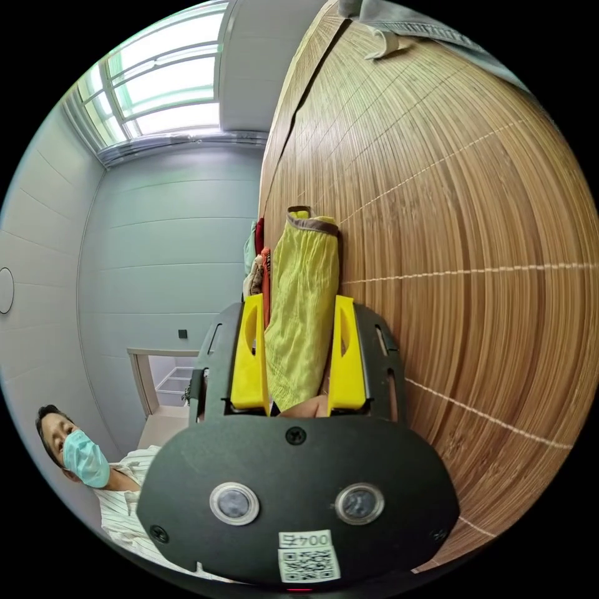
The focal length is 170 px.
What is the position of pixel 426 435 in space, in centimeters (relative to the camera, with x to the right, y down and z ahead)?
(7.9, 8.2, 7.3)

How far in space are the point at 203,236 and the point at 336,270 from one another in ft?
6.897

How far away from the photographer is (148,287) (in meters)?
1.571

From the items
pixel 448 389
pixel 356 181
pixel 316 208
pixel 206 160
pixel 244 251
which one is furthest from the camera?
pixel 206 160

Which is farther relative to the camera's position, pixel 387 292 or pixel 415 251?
pixel 387 292

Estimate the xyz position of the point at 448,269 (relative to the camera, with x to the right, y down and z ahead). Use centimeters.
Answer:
(7.9, -1.9, 7.2)

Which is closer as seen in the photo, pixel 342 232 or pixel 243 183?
pixel 342 232

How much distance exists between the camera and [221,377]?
0.221 feet

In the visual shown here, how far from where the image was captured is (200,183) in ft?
5.445

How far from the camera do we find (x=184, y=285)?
1.713 meters

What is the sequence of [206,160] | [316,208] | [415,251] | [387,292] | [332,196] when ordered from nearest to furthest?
[415,251] < [387,292] < [332,196] < [316,208] < [206,160]

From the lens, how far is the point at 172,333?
1686 mm

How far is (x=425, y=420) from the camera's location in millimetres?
77

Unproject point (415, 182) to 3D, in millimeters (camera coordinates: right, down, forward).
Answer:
(75, -80, 83)

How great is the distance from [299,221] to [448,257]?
15.8cm

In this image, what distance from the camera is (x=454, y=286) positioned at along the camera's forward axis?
0.069 meters

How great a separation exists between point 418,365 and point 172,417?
271.5cm

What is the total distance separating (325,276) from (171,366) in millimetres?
5161

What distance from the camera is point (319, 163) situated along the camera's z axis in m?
0.224

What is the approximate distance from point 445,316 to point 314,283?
0.130m

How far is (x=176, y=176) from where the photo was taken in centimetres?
153.8

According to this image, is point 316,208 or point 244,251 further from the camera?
point 244,251

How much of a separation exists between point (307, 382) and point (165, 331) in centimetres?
216.0
